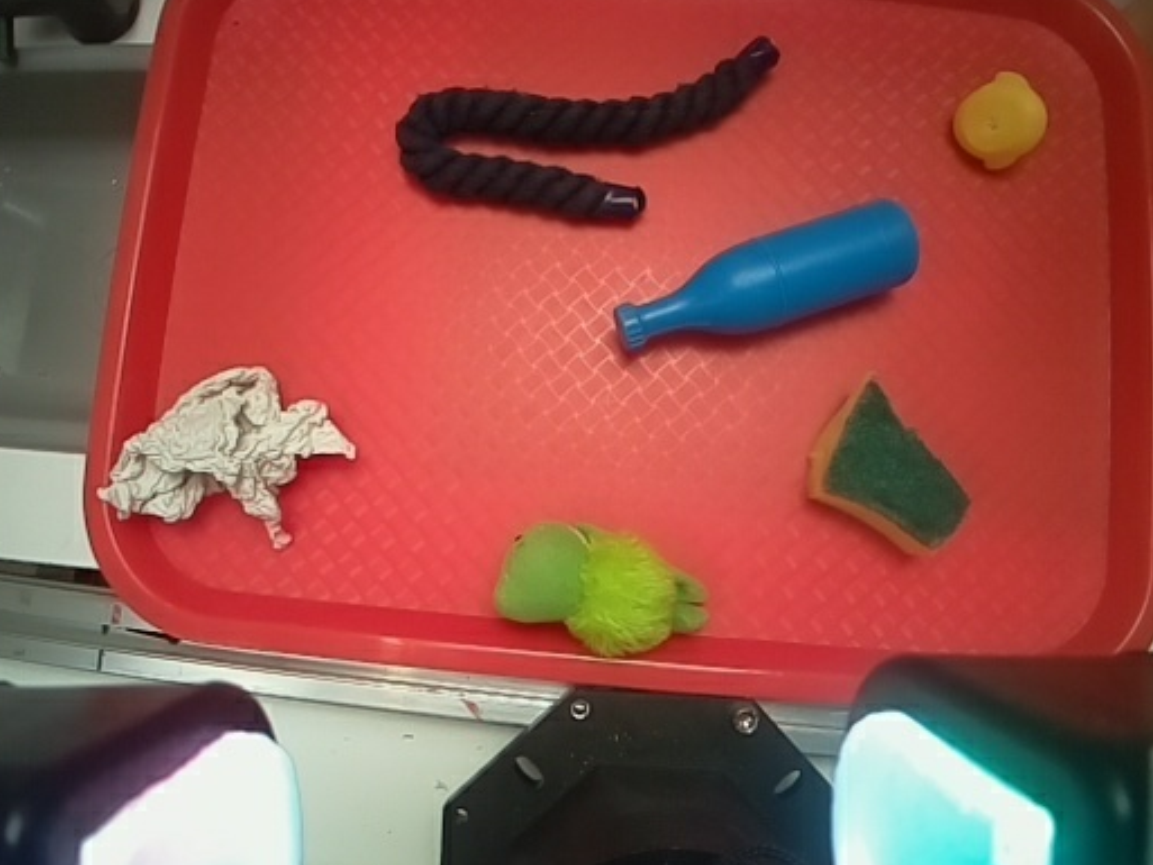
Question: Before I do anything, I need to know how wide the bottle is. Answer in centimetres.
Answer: 3.3 centimetres

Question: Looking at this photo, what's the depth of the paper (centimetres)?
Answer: 27.1 centimetres

